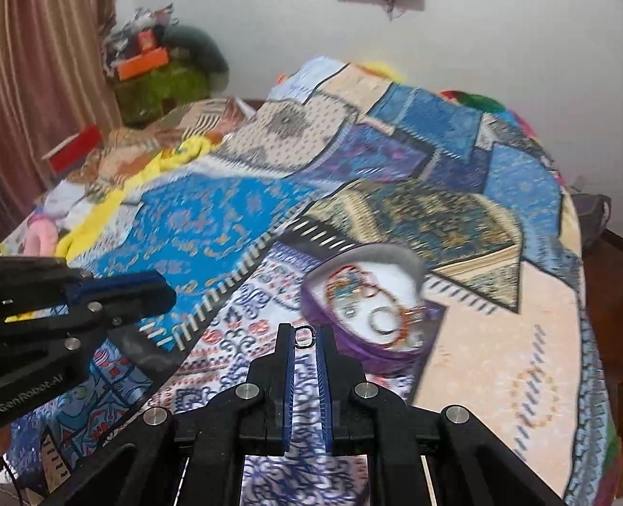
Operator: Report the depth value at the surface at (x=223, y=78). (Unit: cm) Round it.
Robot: Estimated at 153 cm.
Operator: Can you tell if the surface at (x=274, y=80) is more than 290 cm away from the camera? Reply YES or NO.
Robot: NO.
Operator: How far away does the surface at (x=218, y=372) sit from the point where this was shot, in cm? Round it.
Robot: Estimated at 20 cm.
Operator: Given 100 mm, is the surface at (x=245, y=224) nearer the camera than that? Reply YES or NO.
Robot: NO.
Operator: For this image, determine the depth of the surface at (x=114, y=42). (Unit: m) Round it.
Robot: Its depth is about 1.14 m.
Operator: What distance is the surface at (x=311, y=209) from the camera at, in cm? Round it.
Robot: Maybe 30 cm.
